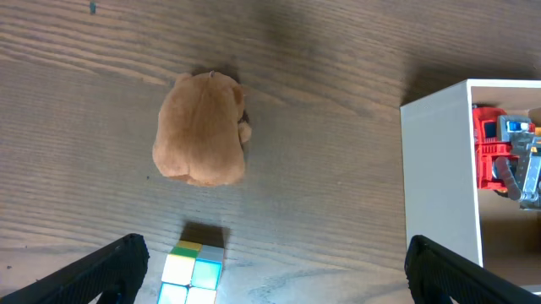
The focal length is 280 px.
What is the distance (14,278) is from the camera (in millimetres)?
275

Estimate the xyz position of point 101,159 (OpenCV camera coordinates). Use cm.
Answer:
(-18.5, 0.7, 29.2)

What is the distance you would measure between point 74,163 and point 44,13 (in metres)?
0.168

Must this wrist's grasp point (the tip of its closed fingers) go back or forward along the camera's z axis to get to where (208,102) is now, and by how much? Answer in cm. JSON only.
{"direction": "forward", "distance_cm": 13.7}

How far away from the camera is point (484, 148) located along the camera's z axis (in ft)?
0.910

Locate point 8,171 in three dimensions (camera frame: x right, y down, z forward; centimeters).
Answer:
(-27.3, 1.9, 28.0)

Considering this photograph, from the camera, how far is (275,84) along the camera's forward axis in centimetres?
32.2

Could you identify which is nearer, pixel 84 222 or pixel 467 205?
pixel 467 205

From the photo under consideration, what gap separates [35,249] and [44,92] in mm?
164

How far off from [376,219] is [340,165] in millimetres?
78

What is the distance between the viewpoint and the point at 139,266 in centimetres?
9.3

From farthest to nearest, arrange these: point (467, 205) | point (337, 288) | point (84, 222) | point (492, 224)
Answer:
point (492, 224)
point (337, 288)
point (84, 222)
point (467, 205)

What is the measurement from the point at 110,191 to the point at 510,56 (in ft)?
1.728

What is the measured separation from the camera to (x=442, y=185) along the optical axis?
0.270 meters

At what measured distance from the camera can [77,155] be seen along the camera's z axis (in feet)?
0.949

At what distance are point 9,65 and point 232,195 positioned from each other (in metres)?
0.272

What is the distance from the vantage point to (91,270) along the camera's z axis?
0.070 metres

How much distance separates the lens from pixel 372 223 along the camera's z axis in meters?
0.326

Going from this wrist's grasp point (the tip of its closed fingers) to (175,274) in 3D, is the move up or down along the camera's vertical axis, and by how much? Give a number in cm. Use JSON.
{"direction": "down", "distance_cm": 7.7}

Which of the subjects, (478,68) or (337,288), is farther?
(478,68)

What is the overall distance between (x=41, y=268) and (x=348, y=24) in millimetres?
436

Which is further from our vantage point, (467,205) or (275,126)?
(275,126)

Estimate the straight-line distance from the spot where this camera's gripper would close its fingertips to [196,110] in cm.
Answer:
16.1

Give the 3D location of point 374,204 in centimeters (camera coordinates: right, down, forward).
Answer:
(12.0, 6.2, 32.8)

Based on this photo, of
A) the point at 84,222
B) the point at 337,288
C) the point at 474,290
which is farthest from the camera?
the point at 337,288

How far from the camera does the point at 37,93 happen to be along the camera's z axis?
0.947ft

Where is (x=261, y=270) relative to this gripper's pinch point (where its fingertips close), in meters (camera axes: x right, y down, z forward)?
(-0.012, 0.098, 0.211)
